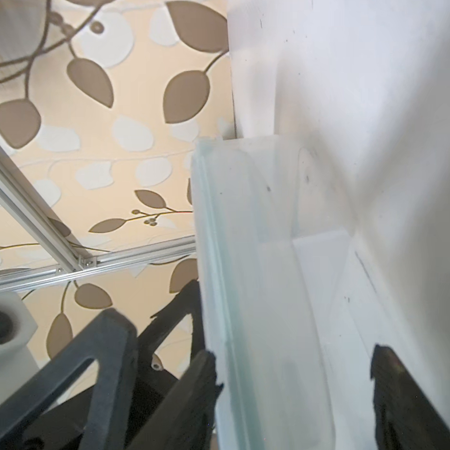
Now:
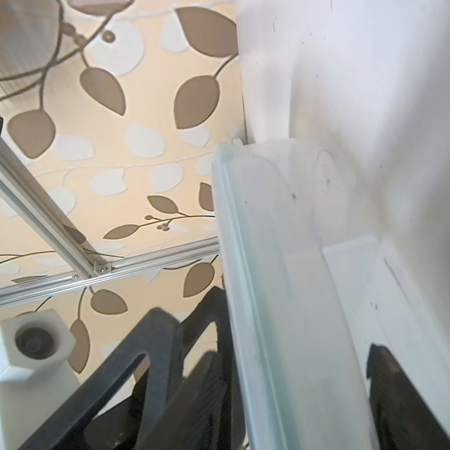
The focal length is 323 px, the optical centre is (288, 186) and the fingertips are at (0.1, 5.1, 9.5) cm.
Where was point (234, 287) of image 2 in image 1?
[207, 279]
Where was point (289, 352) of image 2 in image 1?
[251, 342]
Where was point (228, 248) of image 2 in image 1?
[202, 240]
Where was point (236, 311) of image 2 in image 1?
[208, 304]
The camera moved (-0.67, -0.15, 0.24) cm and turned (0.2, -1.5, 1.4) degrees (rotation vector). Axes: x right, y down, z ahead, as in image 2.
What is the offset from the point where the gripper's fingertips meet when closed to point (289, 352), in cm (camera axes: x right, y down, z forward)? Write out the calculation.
Same point in image 1: (251, 342)
Lens distortion: small
Without the rotation = (251, 342) rotated by (-0.2, 1.5, -1.4) degrees = (263, 344)
Parallax in x = 263 - 289 = -26 px
Pixels from centre = 263 - 288 = -25 px
Depth = (focal length × move right - pixels from centre × move ahead) / parallax = (323 × (-0.67) - (-25) × 0.24) / (-26) = (-216.41 - (-6)) / (-26) = -210.41 / (-26) = 8.1 cm
Right of the camera ≈ 0.0 cm
Down from the camera ≈ 3.9 cm
From the fingertips = (right, down, depth) - fingertips = (0.0, 3.9, 8.1) - (0.1, 5.1, 9.5) = (-0.1, -1.2, -1.4) cm
Would the fingertips close on that exact spot? maybe
